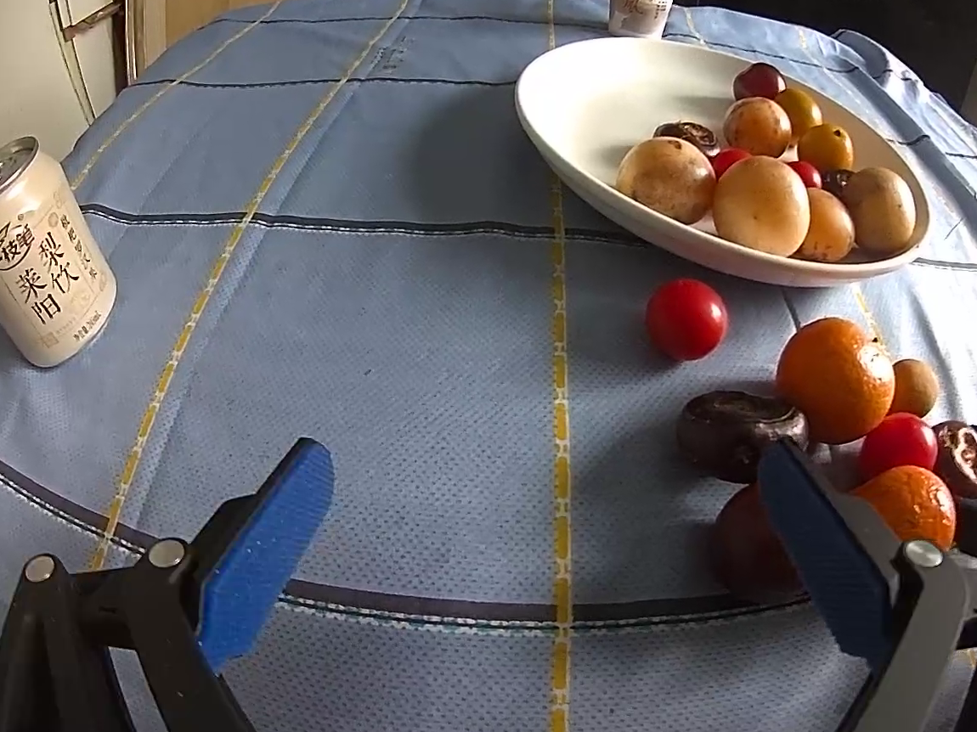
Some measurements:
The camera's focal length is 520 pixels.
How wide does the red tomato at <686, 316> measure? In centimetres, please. ~3.1 centimeters
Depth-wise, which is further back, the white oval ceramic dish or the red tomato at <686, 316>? the white oval ceramic dish
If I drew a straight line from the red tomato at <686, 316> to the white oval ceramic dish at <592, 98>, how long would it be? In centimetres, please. ~19.6 centimeters
